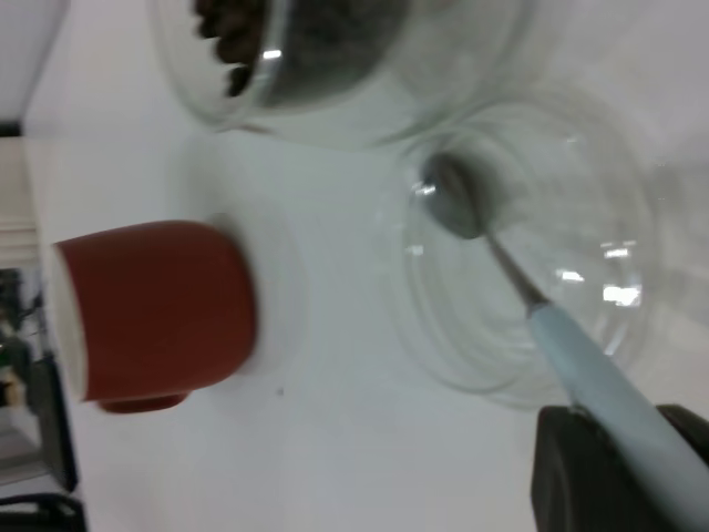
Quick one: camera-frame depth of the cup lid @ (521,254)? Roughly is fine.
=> It's about 20 cm away.
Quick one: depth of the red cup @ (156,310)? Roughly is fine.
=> It's about 32 cm away.
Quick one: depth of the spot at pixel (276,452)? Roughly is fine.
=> It's about 36 cm away.
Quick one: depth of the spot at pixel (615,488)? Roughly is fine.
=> It's about 9 cm away.
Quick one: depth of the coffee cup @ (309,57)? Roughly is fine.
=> It's about 16 cm away.
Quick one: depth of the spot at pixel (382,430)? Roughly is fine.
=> It's about 27 cm away.
